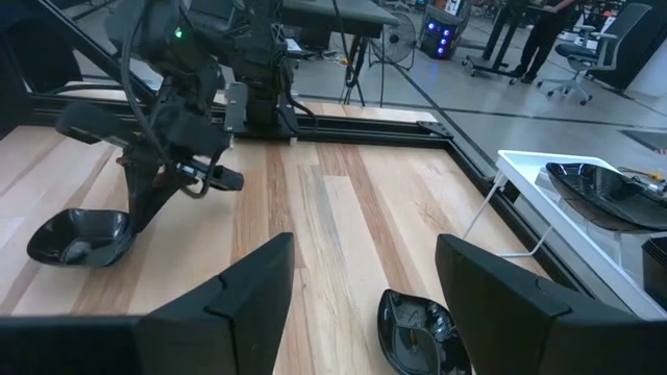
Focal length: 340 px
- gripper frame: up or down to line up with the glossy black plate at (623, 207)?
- Down.
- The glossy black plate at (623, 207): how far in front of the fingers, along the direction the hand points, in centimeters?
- 17.3 cm.
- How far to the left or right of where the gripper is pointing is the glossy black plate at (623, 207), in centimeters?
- Right 24.1 cm.
